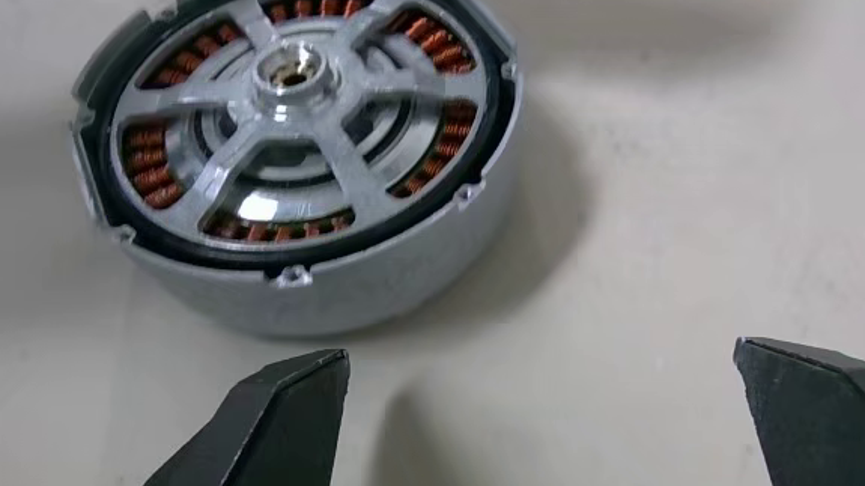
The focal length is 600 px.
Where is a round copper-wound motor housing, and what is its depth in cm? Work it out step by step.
Pixel: (295, 137)
Opposite edges: (75, 144), (515, 144)
Size in the image = 515 − 75 = 440 px
True size ≈ 8.9 cm
Distance = focal length × true size / size in the image = 600 × 8.9 / 440 = 12.1 cm
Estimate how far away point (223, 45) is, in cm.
13.6
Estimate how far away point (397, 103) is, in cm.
12.4
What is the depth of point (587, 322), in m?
0.13
